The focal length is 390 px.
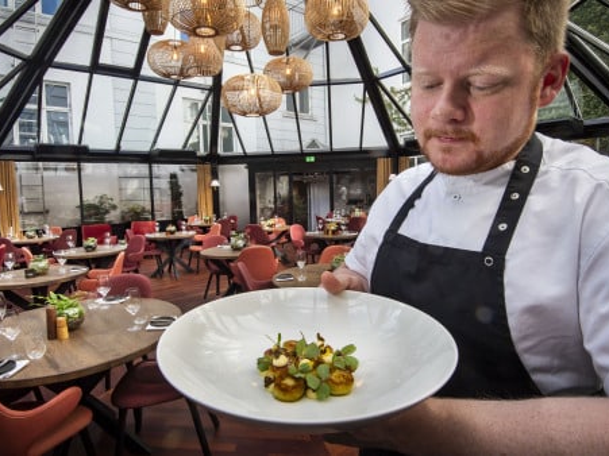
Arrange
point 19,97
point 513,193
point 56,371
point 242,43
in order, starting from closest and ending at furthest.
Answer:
point 513,193 < point 56,371 < point 242,43 < point 19,97

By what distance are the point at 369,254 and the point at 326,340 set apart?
0.30 meters

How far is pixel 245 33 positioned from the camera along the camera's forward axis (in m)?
4.66

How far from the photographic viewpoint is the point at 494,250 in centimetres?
84

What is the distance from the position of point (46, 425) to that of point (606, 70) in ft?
28.6

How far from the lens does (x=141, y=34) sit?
27.7ft

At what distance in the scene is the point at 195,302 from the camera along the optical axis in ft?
20.2

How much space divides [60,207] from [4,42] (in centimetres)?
471

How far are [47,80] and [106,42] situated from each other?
1.58m

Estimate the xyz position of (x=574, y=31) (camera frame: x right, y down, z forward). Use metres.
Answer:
(4.14, -3.01, 6.04)

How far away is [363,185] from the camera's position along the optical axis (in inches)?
499

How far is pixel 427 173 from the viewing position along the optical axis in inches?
47.2

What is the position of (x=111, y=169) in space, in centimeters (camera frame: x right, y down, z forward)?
(-562, -171, 1119)

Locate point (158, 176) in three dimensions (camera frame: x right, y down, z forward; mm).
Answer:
(-4621, -1645, 12200)

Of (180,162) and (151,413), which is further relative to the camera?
(180,162)

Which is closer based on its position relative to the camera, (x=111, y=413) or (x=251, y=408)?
(x=251, y=408)

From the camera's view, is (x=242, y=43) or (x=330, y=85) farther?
(x=330, y=85)

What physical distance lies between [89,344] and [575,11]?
766 cm

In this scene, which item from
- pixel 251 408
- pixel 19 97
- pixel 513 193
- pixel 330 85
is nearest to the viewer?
pixel 251 408

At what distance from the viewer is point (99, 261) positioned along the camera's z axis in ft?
24.9

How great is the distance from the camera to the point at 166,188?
12.4 m

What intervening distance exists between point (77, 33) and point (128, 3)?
19.3 feet

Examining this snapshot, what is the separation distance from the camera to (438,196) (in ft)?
3.49
